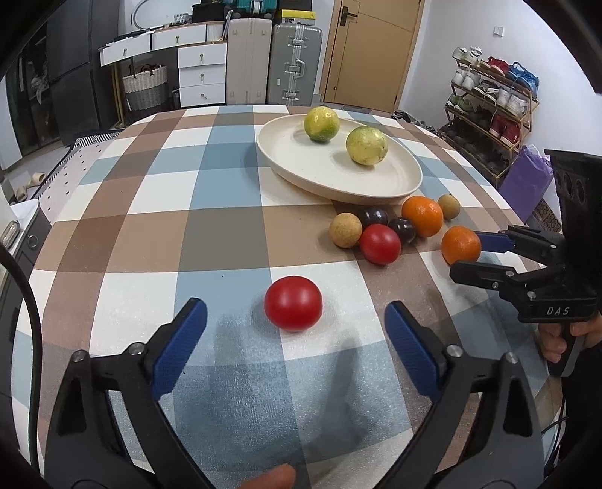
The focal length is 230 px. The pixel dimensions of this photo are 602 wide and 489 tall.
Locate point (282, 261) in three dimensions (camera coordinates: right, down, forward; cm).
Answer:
(-1.0, 2.0, 18.5)

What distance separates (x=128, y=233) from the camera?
0.593 ft

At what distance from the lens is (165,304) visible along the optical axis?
14.4 cm

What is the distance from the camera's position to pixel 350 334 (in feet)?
0.488

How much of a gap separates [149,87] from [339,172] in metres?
1.904

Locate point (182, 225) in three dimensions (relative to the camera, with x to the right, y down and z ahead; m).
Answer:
(-0.103, -0.010, 0.196)

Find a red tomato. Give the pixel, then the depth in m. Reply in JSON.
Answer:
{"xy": [293, 303], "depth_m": 0.130}

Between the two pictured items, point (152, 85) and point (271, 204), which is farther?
point (152, 85)

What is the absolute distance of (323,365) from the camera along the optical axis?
13.3 centimetres

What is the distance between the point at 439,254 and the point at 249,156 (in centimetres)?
25.9

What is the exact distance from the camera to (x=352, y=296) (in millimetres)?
170

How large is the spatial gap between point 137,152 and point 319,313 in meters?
0.343

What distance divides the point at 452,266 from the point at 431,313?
4.4cm

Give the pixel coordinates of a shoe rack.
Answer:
[489,108]

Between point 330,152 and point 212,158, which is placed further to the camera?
point 330,152

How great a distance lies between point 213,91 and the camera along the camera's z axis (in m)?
1.482

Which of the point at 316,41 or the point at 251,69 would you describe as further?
the point at 251,69

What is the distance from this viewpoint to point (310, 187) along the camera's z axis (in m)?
0.219

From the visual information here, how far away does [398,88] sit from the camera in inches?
80.01
